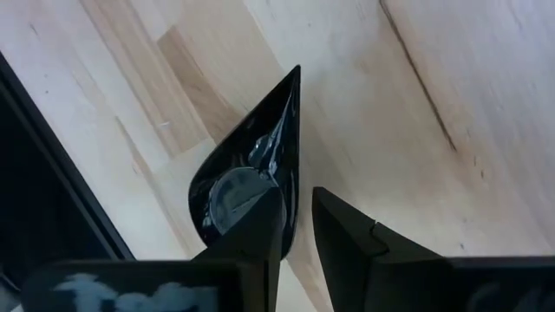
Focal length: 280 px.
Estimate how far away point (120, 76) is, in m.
0.13
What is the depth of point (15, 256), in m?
0.22
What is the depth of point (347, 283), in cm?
7.1
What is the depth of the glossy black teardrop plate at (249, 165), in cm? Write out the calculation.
Physical size ≈ 3.6 cm
Opposite edges: (208, 156), (298, 162)
Size in the image = √((298 - 208)² + (162 - 156)²) = 90 px
Distance = focal length × physical size / size in the image = 280 × 3.6 / 90 = 11.2 cm
